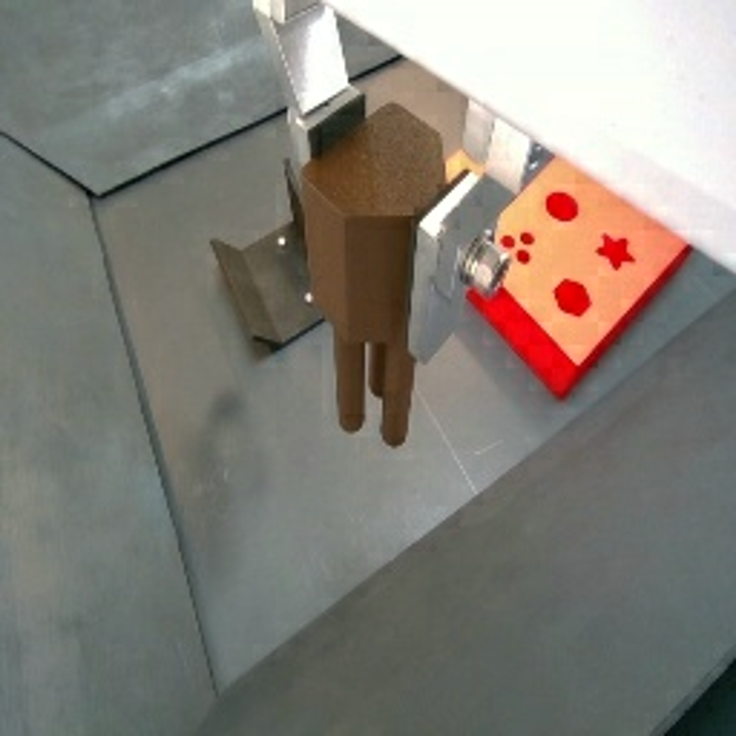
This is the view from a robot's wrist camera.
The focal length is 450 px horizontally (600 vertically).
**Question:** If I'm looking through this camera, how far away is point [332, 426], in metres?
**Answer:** around 0.444 metres

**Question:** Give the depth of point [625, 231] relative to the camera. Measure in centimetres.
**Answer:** around 46.6 centimetres

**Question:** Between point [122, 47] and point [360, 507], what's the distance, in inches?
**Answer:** around 21.4 inches

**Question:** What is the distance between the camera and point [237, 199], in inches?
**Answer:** around 22.9 inches

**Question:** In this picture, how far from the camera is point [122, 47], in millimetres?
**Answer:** around 582 millimetres

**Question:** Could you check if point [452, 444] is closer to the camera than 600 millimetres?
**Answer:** yes

